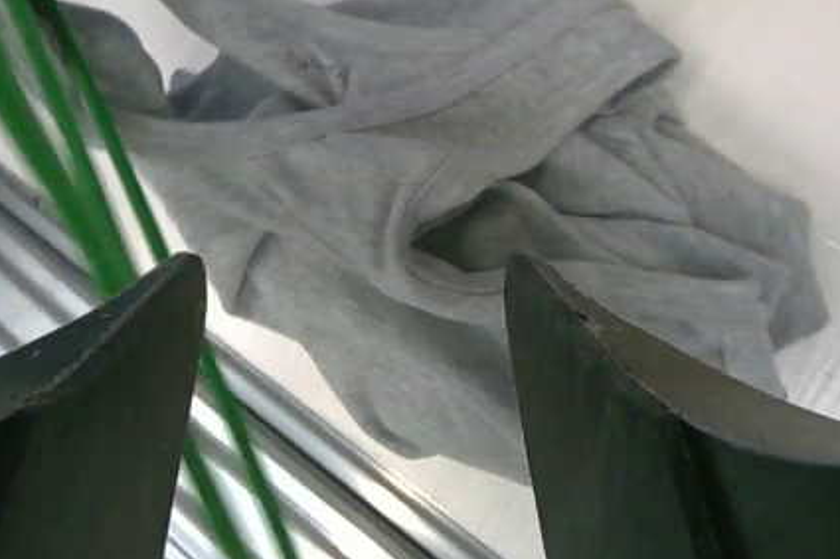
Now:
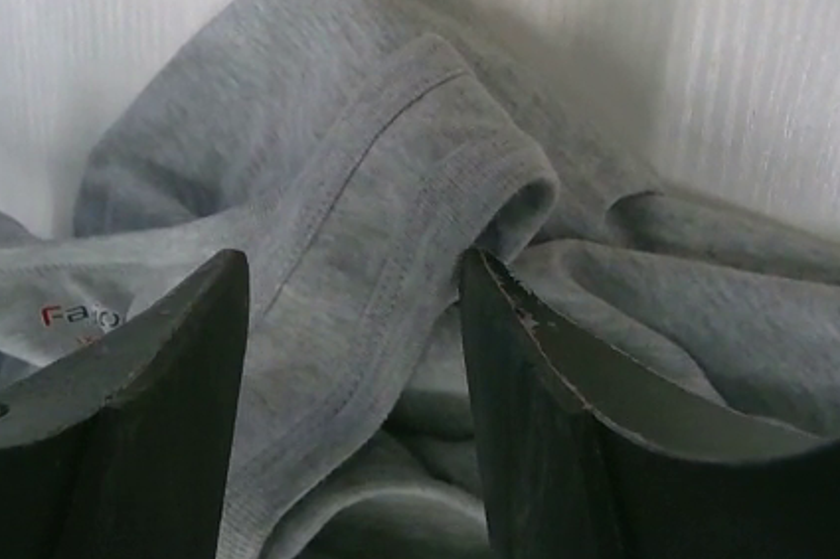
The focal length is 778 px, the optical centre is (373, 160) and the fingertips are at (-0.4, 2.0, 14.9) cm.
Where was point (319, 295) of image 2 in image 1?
[524, 84]
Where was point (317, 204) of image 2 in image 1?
[543, 36]
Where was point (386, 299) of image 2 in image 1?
[564, 97]
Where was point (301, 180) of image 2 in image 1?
[530, 24]
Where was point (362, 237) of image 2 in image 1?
[560, 62]
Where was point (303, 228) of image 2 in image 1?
[529, 46]
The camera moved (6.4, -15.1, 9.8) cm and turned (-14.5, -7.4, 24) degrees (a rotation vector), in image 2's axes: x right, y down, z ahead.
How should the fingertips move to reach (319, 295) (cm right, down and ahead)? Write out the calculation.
In image 1: (524, 84)
Lens distortion: small
Corrected for the turn = (524, 84) rotated by (14.5, 7.4, -24) degrees = (551, -209)
Disparity in y = -209 − 295 = -504 px
Pixels from centre = -209 − 160 = -369 px
Depth = (focal length × move down − pixels from centre × move ahead) / disparity = (778 × (-15.1) − (-369) × 9.8) / (-504) = (-11747.8 − (-3616.2)) / (-504) = -8131.6 / (-504) = 16.1 cm
Right of the camera = (x − centre x) × depth / focal length = (319 − 373) × 16.1 / 778 = -1.1 cm
Down from the camera = (y − centre y) × depth / focal length = (295 − 160) × 16.1 / 778 = 2.8 cm
Offset = (right, down, depth) − fingertips = (-1.1, 2.8, 16.1) − (-0.4, 2.0, 14.9) = (-0.7, 0.8, 1.2) cm
Between the fingers? maybe
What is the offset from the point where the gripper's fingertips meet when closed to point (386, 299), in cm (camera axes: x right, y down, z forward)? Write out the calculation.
In image 1: (564, 97)
Lens distortion: small
Corrected for the turn = (564, 97) rotated by (14.5, 7.4, -24) degrees = (598, -216)
Disparity in y = -216 − 299 = -515 px
Pixels from centre = -216 − 160 = -376 px
Depth = (focal length × move down − pixels from centre × move ahead) / disparity = (778 × (-15.1) − (-376) × 9.8) / (-515) = (-11747.8 − (-3684.8)) / (-515) = -8063 / (-515) = 15.7 cm
Right of the camera = (x − centre x) × depth / focal length = (386 − 373) × 15.7 / 778 = 0.3 cm
Down from the camera = (y − centre y) × depth / focal length = (299 − 160) × 15.7 / 778 = 2.8 cm
Offset = (right, down, depth) − fingertips = (0.3, 2.8, 15.7) − (-0.4, 2.0, 14.9) = (0.7, 0.8, 0.8) cm
Between the fingers? maybe
